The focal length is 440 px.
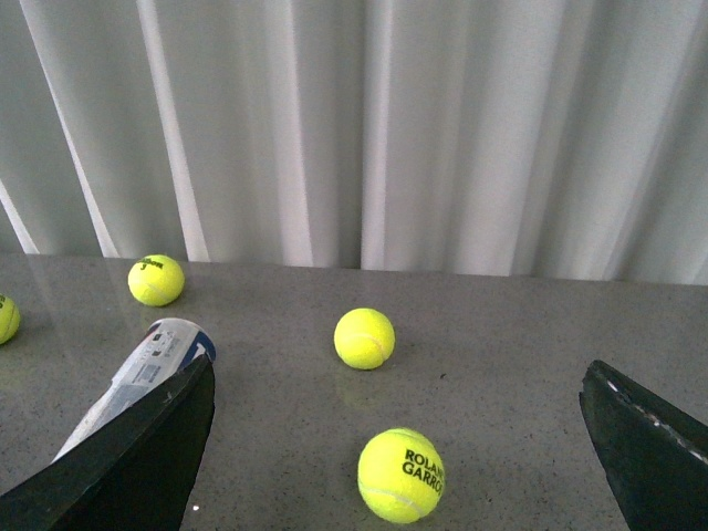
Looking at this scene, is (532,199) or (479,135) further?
(532,199)

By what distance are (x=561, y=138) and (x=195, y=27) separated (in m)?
0.51

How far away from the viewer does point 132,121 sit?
0.64 metres

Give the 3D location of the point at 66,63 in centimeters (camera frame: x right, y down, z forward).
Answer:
(-37.2, -26.8, 56.4)

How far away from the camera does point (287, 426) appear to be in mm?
430

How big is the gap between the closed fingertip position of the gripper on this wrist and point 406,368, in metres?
0.42

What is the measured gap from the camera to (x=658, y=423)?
7.7 centimetres

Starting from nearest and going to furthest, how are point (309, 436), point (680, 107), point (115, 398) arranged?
point (115, 398), point (309, 436), point (680, 107)

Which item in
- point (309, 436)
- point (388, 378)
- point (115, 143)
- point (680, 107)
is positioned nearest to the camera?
point (309, 436)

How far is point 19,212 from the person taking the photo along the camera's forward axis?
0.69 meters

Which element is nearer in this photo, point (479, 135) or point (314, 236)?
point (479, 135)

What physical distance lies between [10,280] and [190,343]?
1.457ft

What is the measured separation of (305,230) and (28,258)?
480 millimetres

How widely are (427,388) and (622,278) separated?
1.449ft

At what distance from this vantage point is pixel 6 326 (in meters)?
0.52

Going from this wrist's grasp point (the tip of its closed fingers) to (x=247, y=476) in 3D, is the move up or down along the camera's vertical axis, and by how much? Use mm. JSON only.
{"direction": "down", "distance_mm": 157}

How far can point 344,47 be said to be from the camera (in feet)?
1.81

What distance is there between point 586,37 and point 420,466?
0.53 m

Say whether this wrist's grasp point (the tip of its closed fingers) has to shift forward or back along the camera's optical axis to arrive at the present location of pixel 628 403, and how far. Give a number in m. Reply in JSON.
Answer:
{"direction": "back", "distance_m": 0.017}

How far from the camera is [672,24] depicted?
495 mm

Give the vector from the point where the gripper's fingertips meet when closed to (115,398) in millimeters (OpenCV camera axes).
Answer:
(-206, 84, 262)

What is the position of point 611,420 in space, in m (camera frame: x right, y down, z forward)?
(0.052, 0.031, 0.089)

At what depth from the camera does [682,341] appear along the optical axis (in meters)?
0.55

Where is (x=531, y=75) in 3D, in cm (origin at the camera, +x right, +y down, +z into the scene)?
(21.4, -23.6, 52.9)

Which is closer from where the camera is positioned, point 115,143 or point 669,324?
point 669,324

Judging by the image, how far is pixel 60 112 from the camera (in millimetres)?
588

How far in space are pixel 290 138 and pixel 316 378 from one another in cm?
32.3
